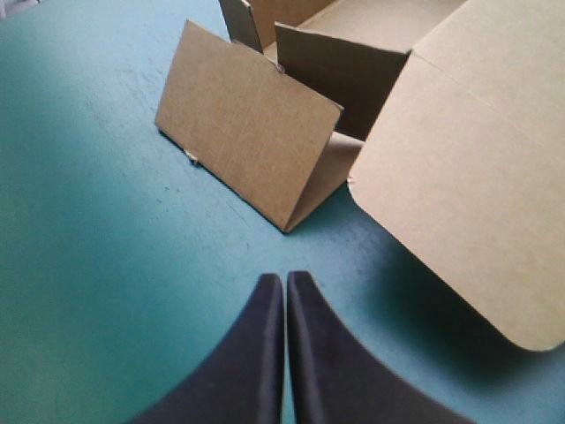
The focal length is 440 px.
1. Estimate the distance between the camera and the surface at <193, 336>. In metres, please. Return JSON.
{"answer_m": 0.281}
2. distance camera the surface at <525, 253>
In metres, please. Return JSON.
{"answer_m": 0.182}
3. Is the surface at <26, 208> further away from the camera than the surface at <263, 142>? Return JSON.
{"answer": true}
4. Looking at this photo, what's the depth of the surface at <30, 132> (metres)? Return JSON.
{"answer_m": 0.439}
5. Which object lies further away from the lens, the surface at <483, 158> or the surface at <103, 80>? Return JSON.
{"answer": "surface at <103, 80>"}
